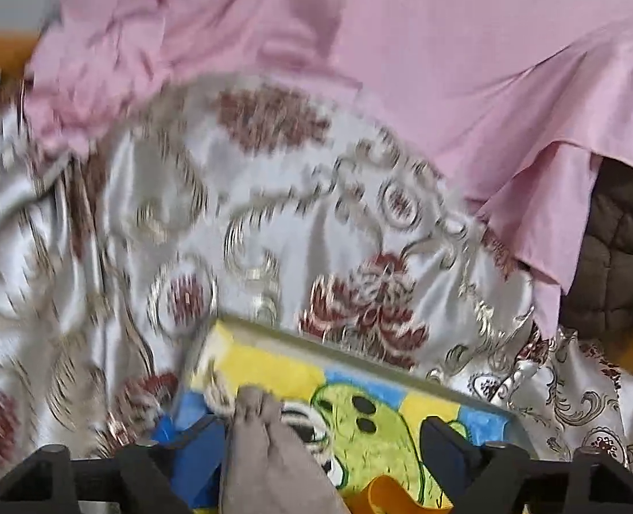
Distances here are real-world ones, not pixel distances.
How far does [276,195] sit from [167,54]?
43.5 cm

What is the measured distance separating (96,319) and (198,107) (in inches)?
12.77

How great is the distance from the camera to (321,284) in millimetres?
431

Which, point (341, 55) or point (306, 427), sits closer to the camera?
point (306, 427)

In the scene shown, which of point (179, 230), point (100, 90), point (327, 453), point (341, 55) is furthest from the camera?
point (341, 55)

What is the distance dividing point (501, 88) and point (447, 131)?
0.553 feet

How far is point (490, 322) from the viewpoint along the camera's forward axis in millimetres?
501

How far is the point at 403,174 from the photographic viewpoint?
54.9cm

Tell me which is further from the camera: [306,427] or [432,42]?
[432,42]

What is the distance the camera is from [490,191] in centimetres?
80.0

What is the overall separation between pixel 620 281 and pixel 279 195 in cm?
57.2

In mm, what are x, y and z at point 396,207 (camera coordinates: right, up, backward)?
(95, 61, -509)

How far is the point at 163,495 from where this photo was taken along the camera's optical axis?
6.7 cm

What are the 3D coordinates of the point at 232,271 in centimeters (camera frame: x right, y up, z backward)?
(-7.5, -1.2, -38.1)

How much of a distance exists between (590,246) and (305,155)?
1.683ft

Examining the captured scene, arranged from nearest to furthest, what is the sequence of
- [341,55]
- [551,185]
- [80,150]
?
[80,150] < [551,185] < [341,55]

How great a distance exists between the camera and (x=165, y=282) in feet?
1.120

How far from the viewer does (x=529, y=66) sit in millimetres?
798

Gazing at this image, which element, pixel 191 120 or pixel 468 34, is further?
pixel 468 34

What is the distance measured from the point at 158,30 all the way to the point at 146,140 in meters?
0.363

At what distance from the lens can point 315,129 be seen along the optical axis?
52.0cm

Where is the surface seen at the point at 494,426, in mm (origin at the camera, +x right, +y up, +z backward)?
(192, -176, -406)

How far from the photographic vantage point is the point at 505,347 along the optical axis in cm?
53.3
